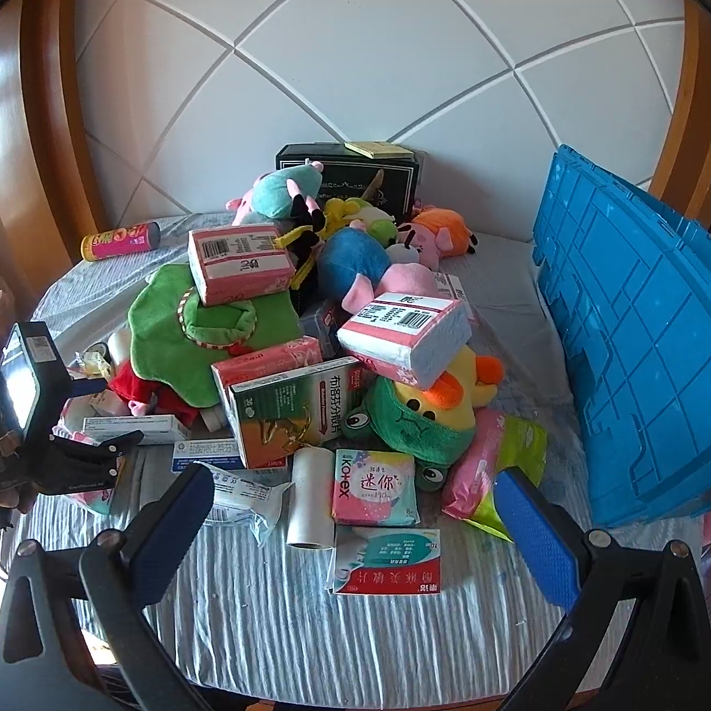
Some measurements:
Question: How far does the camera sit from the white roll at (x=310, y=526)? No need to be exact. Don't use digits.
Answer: twenty-nine centimetres

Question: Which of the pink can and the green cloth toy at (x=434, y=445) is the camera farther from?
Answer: the pink can

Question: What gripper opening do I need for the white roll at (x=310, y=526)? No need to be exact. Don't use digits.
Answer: four centimetres

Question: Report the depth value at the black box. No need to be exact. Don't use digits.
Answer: fifty-seven centimetres

